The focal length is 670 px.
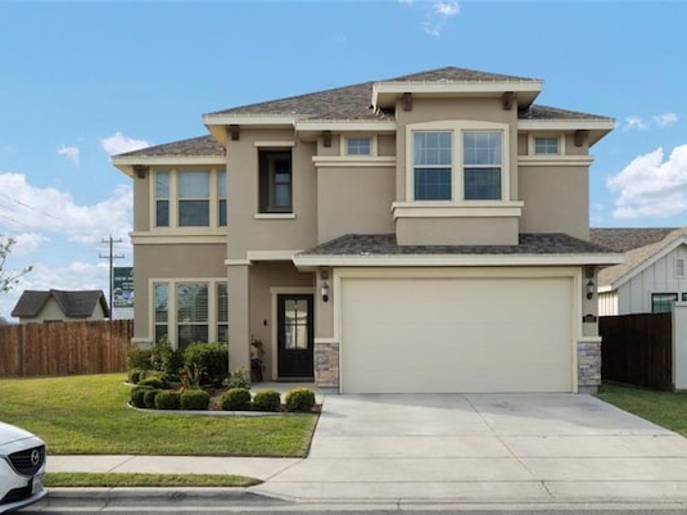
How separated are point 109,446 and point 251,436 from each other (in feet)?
6.46

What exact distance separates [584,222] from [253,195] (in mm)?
8123

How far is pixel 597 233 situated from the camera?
28001 mm

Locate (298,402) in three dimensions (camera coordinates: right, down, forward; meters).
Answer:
(-0.81, 2.62, 12.08)

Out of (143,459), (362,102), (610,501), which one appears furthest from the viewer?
(362,102)

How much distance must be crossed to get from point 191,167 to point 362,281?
652 centimetres

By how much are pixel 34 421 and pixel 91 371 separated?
34.2 feet

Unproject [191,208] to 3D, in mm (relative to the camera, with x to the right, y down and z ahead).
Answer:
(-4183, -1350, 18556)

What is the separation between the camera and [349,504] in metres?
7.06

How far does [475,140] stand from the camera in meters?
15.1

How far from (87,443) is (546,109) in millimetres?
13130

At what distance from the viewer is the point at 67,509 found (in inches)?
281

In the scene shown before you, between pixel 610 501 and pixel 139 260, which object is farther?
pixel 139 260

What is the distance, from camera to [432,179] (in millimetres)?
15079

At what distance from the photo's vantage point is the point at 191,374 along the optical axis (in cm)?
1561

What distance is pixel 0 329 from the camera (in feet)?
72.4

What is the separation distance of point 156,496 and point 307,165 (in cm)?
1069

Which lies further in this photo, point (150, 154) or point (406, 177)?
point (150, 154)

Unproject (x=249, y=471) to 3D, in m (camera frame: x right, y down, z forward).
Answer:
(-1.14, 2.60, 8.13)

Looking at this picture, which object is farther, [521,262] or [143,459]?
[521,262]

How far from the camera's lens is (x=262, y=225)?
16.7 meters

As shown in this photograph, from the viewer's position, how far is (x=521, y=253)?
14.1 m

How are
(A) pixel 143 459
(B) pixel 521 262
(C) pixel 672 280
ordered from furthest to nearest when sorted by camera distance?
(C) pixel 672 280 > (B) pixel 521 262 > (A) pixel 143 459
